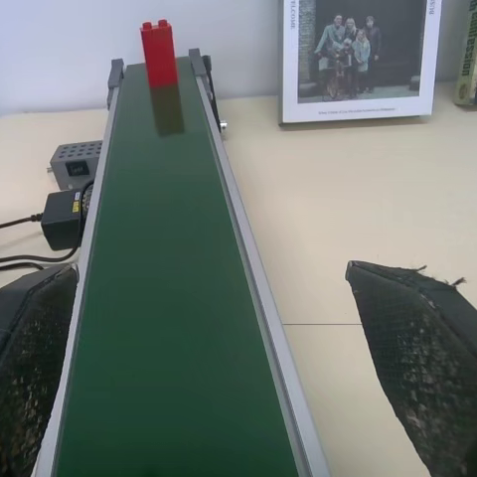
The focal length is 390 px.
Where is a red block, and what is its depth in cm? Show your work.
Position in the image: (155, 37)
Edges: (144, 55), (173, 51)
Span in pixels = sqrt((173 - 144)^2 + (55 - 51)^2) = 29 px
True span: about 3.1 cm
Depth = focal length * true span / span in pixels = 390 * 3.1 / 29 = 41.7 cm
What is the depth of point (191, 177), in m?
0.273
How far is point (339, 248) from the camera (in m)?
0.304
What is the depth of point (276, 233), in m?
0.327
